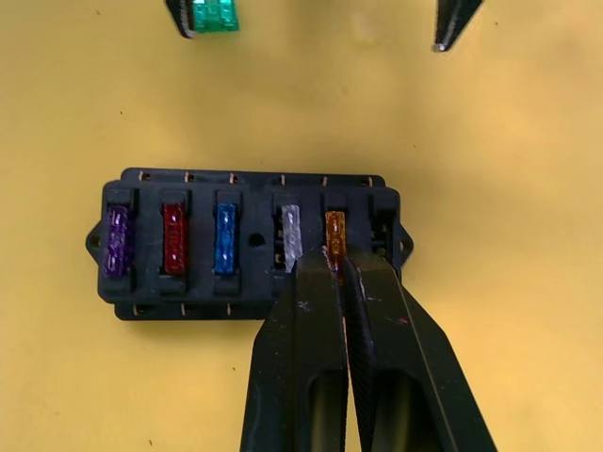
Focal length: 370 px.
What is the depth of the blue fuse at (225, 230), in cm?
10.7
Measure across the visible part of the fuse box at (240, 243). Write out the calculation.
Real size ≈ 11.2 cm
Edge pixels: (86, 243), (412, 243)
Size in pixels = 412 - 86 = 326 px
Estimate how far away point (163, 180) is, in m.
0.120
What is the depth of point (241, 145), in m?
0.138
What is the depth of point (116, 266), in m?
0.102
